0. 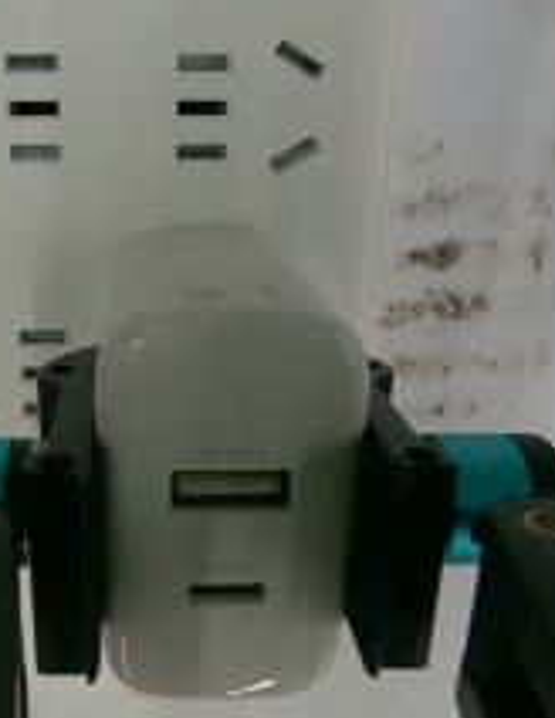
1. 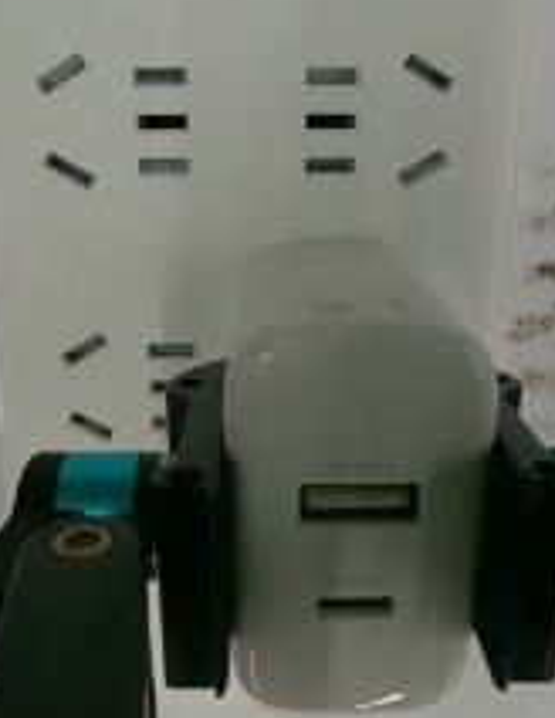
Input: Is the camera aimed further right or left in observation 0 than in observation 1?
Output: right
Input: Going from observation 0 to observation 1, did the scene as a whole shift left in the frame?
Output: no
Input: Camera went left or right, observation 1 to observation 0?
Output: right
